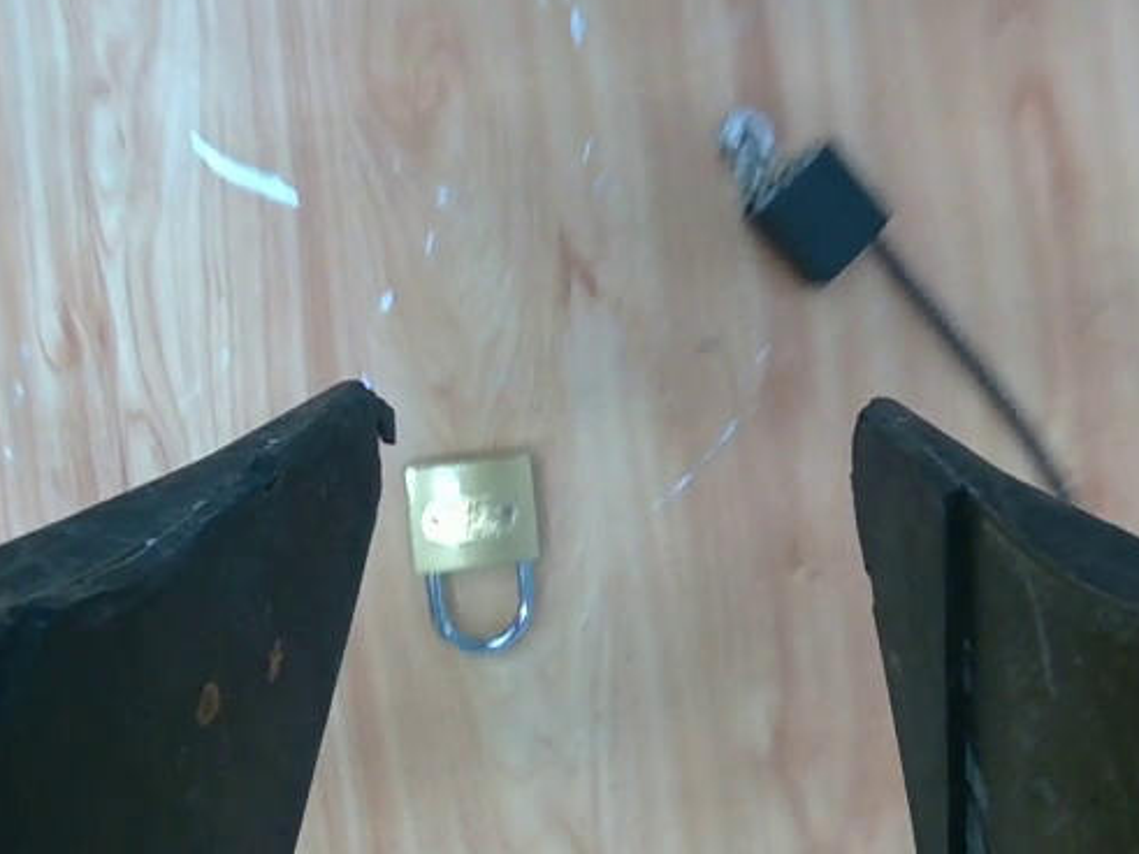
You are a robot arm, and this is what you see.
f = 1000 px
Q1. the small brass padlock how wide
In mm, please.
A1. 36

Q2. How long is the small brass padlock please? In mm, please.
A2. 59

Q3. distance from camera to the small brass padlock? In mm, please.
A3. 288

